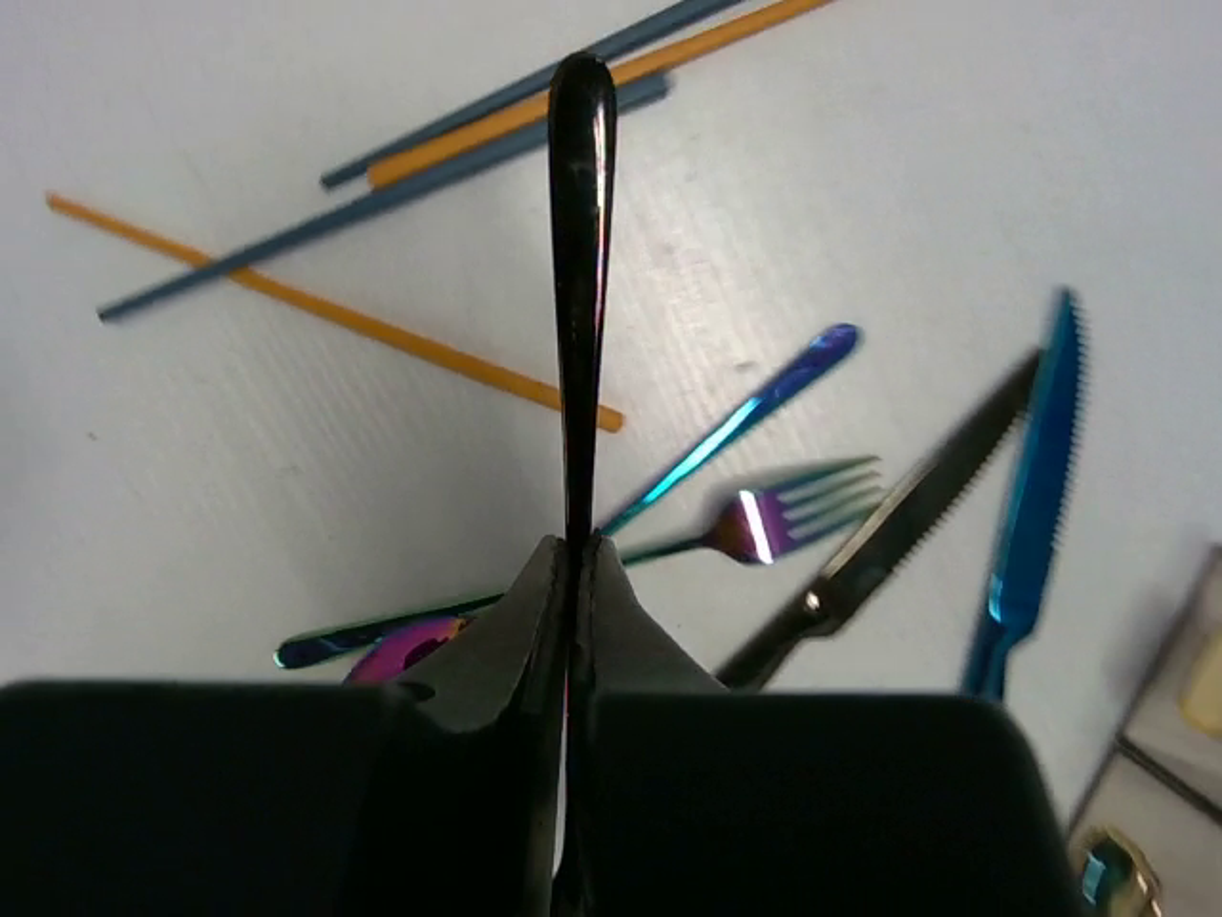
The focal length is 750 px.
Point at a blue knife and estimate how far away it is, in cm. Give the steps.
Location: (1024, 553)
Opposite edges: (1010, 490), (1063, 503)
Size in the image = sqrt((1063 - 1010)**2 + (503 - 490)**2) = 55 px
True size ~ 1.9 cm
Depth = focal length * true size / size in the image = 750 * 1.9 / 55 = 25.9 cm
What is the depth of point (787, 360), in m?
0.244
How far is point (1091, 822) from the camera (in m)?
0.262
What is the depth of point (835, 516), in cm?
24.7
